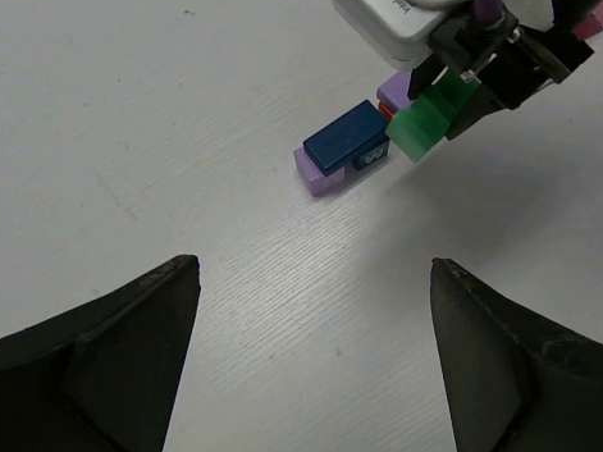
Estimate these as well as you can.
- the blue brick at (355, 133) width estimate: 31 mm
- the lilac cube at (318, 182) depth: 381 mm
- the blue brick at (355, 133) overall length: 60 mm
